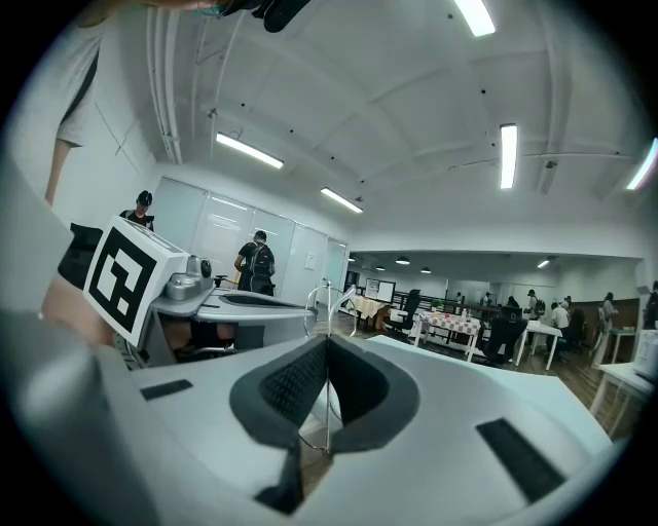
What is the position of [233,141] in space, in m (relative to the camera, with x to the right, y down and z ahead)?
(-1.429, -1.819, 1.780)

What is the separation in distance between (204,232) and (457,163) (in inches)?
203.52

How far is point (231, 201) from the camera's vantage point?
2.877 meters

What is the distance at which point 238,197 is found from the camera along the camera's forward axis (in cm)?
294.5

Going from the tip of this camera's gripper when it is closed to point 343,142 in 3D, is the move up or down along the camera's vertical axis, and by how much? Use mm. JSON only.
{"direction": "up", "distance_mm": 2369}

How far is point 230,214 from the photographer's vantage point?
289.0 cm

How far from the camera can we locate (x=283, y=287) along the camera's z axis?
3.723m

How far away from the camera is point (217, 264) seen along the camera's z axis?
2774mm

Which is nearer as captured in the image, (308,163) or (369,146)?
(369,146)

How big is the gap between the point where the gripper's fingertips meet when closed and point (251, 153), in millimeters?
2890

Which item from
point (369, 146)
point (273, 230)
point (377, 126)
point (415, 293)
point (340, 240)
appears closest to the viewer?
point (377, 126)

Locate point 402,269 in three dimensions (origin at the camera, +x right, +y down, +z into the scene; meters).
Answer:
(3.103, 0.356, 6.126)

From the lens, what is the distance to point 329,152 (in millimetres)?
2925

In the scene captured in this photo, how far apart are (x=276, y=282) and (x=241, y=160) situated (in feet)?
9.660

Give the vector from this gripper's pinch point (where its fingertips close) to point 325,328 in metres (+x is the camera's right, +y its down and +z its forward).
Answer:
(-0.057, 1.379, 3.044)

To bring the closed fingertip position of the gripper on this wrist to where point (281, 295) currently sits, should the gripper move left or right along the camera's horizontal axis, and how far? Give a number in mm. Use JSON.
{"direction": "left", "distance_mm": 1157}

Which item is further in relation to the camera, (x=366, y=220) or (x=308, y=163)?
(x=366, y=220)

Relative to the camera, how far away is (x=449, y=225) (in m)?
3.006

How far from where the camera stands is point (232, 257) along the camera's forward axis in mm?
2969

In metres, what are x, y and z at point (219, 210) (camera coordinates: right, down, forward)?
(-2.247, -1.057, 2.734)

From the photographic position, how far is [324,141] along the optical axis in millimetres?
2625

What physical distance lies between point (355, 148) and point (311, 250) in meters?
2.682

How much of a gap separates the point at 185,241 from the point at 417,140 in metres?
4.675

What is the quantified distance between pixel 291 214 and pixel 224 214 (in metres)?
1.571

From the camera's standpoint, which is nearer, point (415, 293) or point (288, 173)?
point (415, 293)

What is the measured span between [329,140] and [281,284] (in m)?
3.350

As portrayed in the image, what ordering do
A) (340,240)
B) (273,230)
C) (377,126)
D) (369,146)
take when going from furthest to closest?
(340,240) → (273,230) → (369,146) → (377,126)
